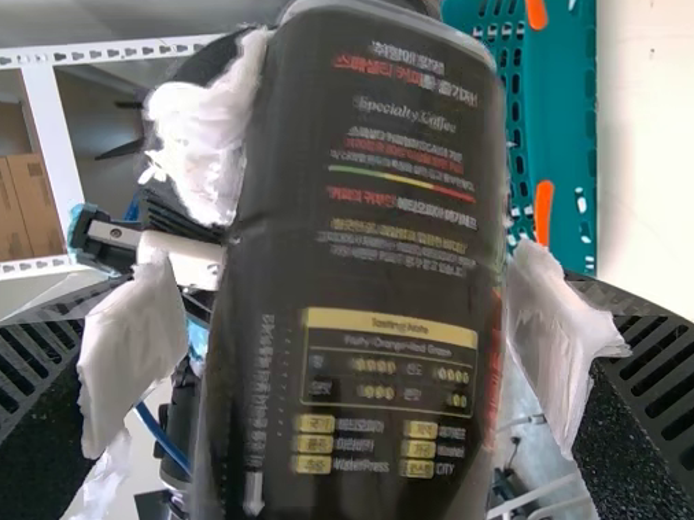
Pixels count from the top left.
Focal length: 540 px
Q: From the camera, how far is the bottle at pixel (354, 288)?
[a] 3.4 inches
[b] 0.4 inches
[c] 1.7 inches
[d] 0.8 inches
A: a
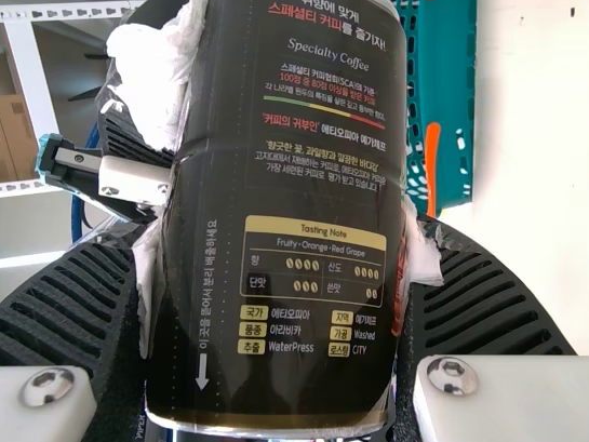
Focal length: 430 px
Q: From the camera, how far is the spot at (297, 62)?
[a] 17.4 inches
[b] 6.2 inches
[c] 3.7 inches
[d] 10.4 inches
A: c
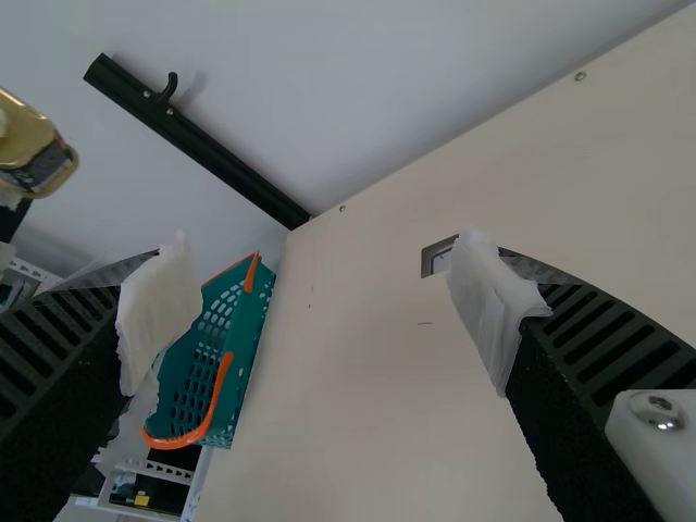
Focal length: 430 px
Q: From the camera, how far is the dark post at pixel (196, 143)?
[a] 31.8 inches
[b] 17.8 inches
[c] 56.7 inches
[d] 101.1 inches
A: a
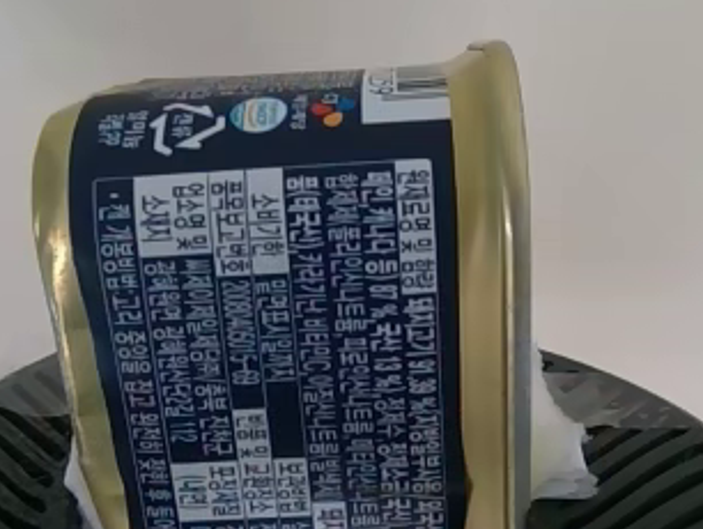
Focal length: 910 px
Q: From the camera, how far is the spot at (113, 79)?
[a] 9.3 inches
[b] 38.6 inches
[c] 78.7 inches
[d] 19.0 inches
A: a
